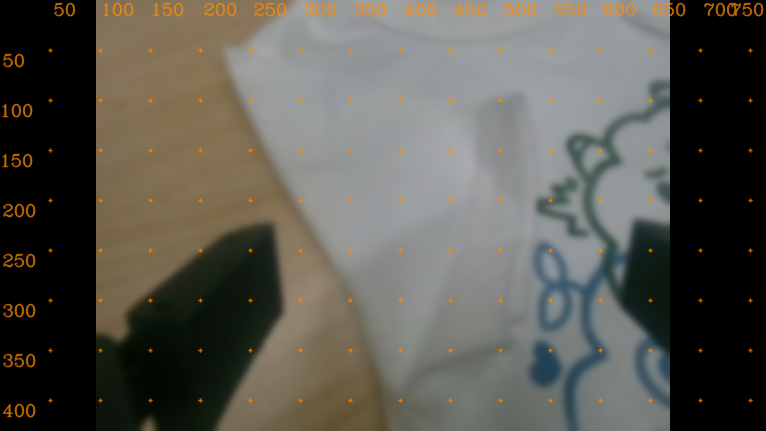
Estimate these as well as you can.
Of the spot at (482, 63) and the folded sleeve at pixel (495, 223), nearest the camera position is the folded sleeve at pixel (495, 223).
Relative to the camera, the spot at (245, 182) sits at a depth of 6.2 inches.
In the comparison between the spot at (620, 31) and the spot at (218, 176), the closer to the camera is the spot at (218, 176).
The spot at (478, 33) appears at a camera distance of 7.2 inches.
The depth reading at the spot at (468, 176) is 6.2 inches.
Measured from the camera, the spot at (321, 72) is 6.9 inches away.
